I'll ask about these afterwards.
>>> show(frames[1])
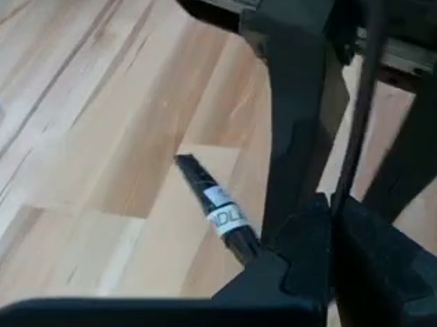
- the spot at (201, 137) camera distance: 28 centimeters
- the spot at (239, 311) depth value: 4 centimeters
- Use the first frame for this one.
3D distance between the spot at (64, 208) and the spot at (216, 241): 10 centimeters
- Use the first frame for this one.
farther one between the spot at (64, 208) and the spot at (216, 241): the spot at (64, 208)
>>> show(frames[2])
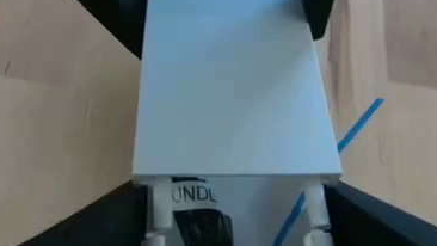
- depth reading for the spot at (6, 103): 16 centimeters
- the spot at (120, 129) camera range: 16 centimeters
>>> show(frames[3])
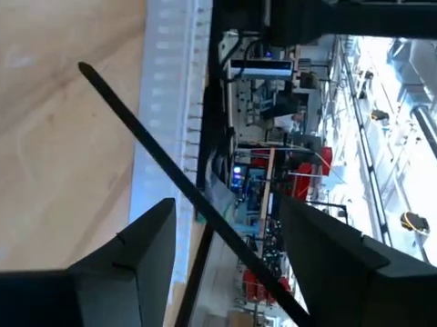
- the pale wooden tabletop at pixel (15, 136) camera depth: 14 centimeters
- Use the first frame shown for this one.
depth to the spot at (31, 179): 30 centimeters
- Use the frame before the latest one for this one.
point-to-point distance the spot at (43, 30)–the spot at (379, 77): 15 centimeters
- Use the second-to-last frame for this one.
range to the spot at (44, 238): 7 centimeters
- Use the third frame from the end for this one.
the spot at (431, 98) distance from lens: 11 centimeters
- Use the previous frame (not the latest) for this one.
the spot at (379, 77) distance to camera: 17 centimeters
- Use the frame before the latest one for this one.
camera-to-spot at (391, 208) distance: 8 centimeters
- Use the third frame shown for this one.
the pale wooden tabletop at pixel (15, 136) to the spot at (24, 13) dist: 6 centimeters
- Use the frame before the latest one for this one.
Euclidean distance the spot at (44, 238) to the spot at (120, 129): 9 centimeters
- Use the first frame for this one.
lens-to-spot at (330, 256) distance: 8 centimeters
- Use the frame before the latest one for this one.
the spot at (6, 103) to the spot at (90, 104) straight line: 3 centimeters
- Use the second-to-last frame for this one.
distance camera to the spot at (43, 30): 17 centimeters
